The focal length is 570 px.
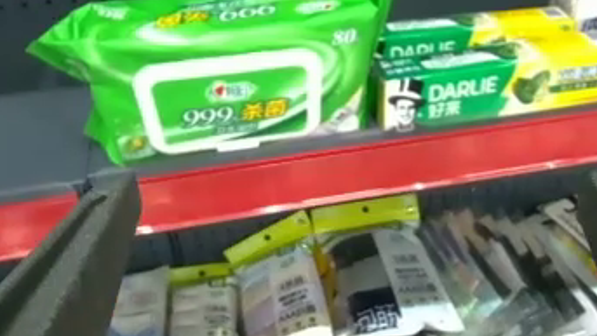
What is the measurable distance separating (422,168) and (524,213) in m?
0.709

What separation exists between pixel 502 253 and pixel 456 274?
0.129m

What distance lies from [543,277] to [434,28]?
70.8 cm

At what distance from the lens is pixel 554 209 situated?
106.2 centimetres

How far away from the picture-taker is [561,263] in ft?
3.366

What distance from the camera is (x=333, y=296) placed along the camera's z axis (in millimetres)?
840

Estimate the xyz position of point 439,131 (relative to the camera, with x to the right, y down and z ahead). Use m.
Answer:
(0.107, -0.027, 0.434)

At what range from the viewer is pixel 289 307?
0.807m

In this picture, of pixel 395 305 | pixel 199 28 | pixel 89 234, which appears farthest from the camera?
pixel 395 305

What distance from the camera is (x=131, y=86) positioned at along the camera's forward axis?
35.8cm

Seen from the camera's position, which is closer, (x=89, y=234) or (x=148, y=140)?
(x=89, y=234)

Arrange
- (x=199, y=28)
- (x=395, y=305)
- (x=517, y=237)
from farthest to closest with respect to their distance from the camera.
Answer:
(x=517, y=237) → (x=395, y=305) → (x=199, y=28)

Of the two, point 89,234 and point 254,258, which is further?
point 254,258

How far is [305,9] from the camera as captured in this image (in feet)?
1.194

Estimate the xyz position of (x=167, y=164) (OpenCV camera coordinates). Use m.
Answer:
(-0.091, -0.002, 0.406)

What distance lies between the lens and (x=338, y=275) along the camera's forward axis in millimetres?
848

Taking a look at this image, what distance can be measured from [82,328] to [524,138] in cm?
42.0

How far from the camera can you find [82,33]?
357mm

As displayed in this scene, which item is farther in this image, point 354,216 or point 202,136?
point 354,216

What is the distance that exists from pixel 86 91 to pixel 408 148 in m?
0.277

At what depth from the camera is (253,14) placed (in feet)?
1.192

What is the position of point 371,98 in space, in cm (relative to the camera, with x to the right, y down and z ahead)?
(5.5, -5.1, 43.0)

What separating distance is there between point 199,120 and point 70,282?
0.293 m
